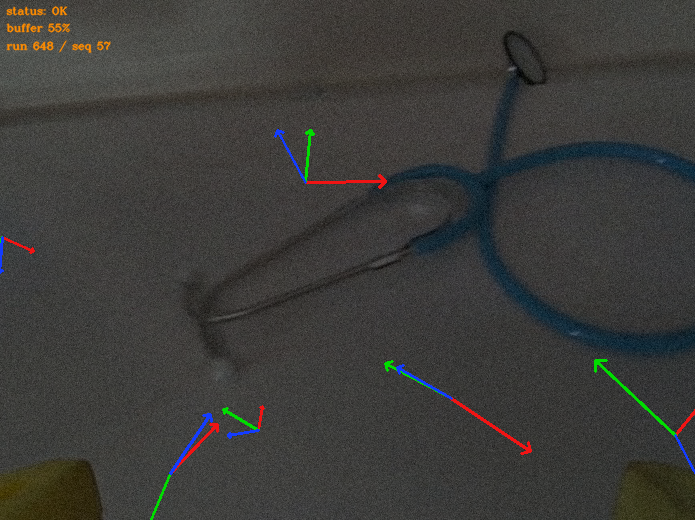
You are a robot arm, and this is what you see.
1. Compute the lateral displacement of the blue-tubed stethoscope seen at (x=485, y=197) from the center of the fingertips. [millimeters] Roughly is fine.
About 74mm right.
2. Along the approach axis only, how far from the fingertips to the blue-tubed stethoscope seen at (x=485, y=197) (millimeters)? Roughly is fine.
Still 270mm.
